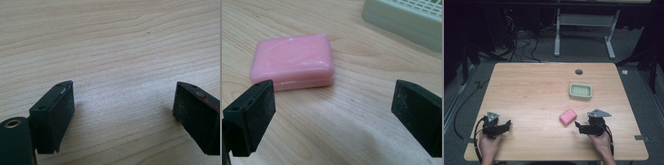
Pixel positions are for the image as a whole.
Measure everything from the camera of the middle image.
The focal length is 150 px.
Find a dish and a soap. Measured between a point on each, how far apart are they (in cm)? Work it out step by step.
Dish: at (417, 20), depth ~ 16.2 cm
Soap: at (292, 60), depth ~ 13.6 cm
Difference in the image plane ~ 13.9 cm
Depth difference = 16.2 - 13.6 = 2.6 cm
Straight-line distance = sqrt(difference in the image plane**2 + depth difference**2) = sqrt(13.9**2 + 2.6**2) = 14.1 cm
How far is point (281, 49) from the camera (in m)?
0.145
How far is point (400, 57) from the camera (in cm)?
16.5
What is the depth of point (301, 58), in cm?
13.7
